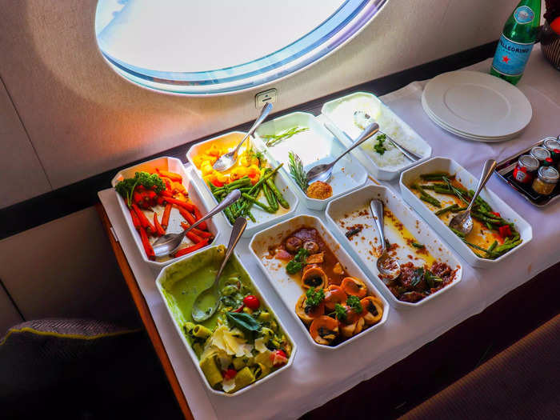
Prompt: What's the distance from my viewpoint to the silver serving spoon at (213, 289)? Tell me briefly.
Response: Close to 3.9 ft.

Prompt: What's the distance from my viewpoint to the white serving dish at (186, 342)? Tell me briefly.
Response: About 3.6 ft.

Prompt: Say the depth of the spot at pixel (350, 45). Tell me briefly.
Response: Estimated at 4.8 ft.

Prompt: Find the distance between the herb garnish at (283, 135) and the camera. Tell me briefly.
Response: Somewhere near 4.7 ft.

Prompt: distance between the silver serving spoon at (213, 289) and the herb garnish at (283, 135)? Tell me briefly.
Response: Approximately 1.3 ft.

